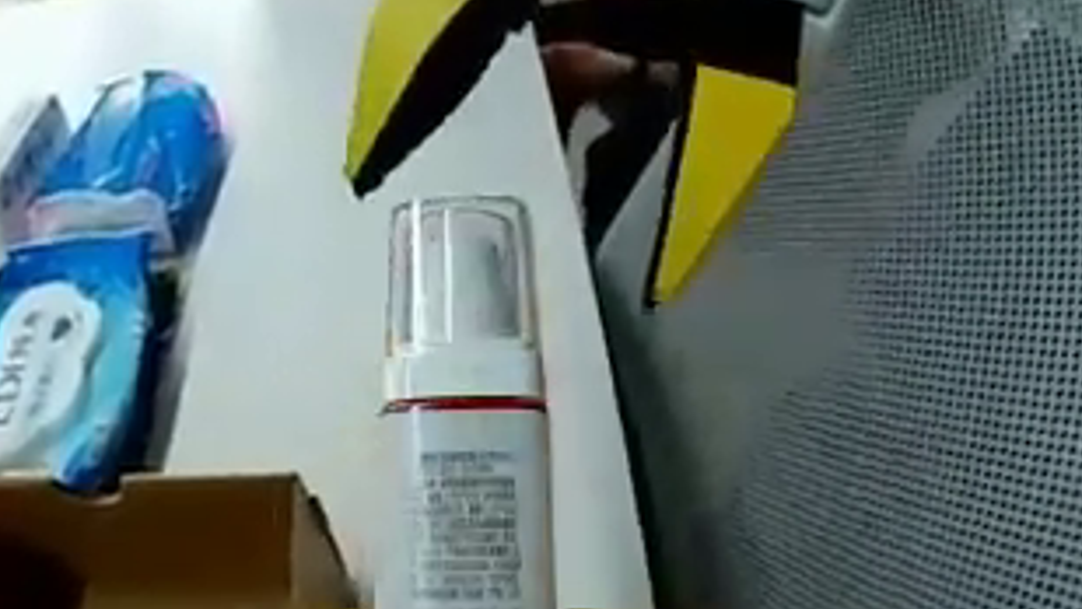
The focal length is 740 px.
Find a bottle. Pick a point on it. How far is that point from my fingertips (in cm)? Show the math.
Where the fingertips would meet: pixel (456, 581), depth ≈ 12.4 cm
Bottle: pixel (463, 596), depth ≈ 10.0 cm
Forward = object depth − fingertip depth = 10.0 − 12.4 = -2.4 cm
Right of the fingertips ≈ 0.1 cm
Down from the fingertips ≈ -0.7 cm
Distance = √(forward² + right² + down²) = √((-2.4)² + 0.1² + (-0.7)²) = 2.5 cm
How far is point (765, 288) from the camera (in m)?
0.297
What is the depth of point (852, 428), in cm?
23.9
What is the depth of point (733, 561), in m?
0.286
